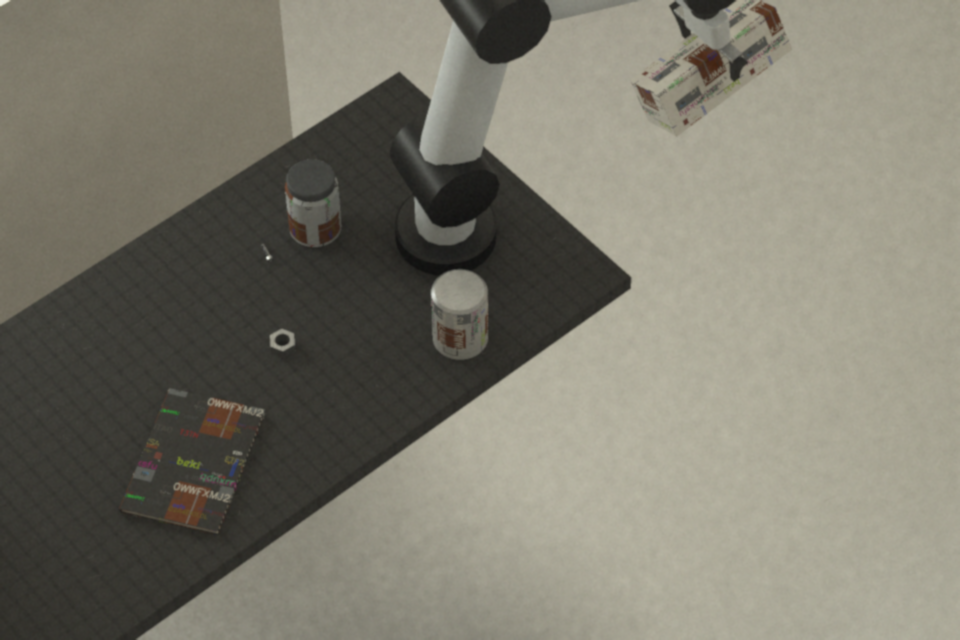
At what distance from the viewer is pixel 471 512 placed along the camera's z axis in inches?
160.59

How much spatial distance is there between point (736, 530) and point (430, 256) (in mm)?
889

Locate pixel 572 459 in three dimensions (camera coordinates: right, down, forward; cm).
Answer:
(15.2, 22.9, 413.9)

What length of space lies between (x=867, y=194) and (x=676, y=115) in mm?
1095

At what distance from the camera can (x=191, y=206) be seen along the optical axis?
353.9cm

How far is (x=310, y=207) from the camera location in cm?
341.7

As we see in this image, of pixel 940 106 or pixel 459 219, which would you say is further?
pixel 940 106

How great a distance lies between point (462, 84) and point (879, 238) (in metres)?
1.396

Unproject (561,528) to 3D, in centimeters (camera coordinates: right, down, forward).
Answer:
(13.1, 33.5, 406.0)

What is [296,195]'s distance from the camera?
3410mm

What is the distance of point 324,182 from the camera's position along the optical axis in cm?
341.7

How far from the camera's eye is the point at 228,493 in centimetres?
324.5

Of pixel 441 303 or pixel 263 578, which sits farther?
pixel 263 578

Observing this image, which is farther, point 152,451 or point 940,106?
point 940,106

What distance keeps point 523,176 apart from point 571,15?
1.299 meters

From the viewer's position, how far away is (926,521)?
4.065m

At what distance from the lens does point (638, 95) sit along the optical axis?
3492 mm
